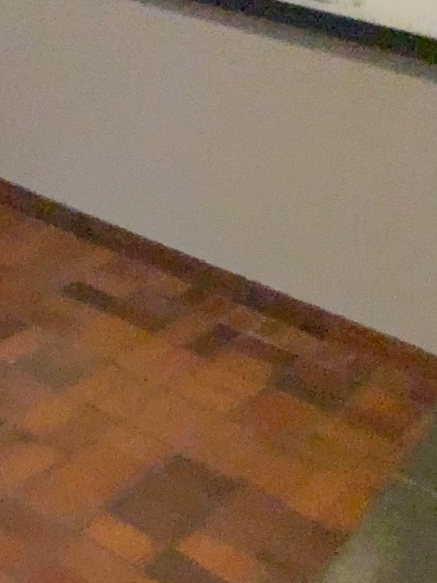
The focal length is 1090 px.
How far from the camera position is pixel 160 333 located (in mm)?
3210

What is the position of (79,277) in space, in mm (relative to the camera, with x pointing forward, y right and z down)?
(3464, -443, -44)

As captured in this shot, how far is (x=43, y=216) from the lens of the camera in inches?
150

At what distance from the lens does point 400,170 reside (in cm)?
300

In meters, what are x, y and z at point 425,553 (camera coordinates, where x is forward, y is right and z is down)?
(2.26, 0.43, 0.54)

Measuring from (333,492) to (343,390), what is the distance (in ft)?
1.47

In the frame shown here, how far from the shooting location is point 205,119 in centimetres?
335

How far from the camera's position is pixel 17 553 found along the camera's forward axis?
236cm

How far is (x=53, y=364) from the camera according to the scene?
3032mm

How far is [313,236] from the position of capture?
10.7 feet

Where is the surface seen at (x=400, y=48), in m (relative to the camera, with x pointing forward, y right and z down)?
(2.88, 0.45, -0.61)

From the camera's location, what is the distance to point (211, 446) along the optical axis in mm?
2759

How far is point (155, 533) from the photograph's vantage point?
8.05 feet
